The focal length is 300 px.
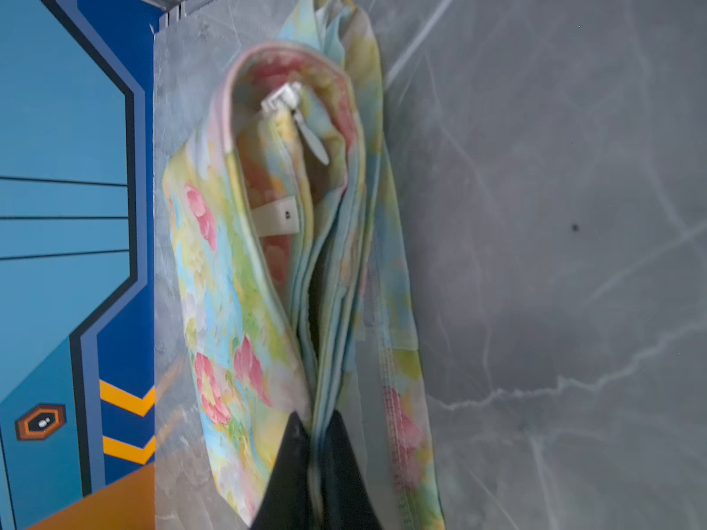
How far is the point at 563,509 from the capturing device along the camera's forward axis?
0.330 ft

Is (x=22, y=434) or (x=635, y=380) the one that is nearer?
(x=635, y=380)

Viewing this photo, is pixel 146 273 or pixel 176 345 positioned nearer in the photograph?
pixel 176 345

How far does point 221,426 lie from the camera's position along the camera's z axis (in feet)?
0.492

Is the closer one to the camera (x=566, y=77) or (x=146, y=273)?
(x=566, y=77)

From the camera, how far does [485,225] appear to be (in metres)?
0.104

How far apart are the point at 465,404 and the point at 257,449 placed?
8.5 centimetres

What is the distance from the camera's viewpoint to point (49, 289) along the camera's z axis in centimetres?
28.1

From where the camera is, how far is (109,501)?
1.307ft

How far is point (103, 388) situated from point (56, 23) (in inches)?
15.01

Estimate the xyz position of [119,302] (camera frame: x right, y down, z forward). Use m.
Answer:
(-0.293, 0.044, 0.337)

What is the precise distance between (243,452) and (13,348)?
33.3 centimetres

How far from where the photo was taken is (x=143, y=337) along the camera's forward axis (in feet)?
1.218

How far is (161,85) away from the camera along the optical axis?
10.25 inches

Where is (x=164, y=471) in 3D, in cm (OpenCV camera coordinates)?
(-24.6, 25.2, 36.4)

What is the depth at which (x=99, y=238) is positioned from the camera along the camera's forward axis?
0.304 meters

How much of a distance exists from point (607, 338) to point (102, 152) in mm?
413
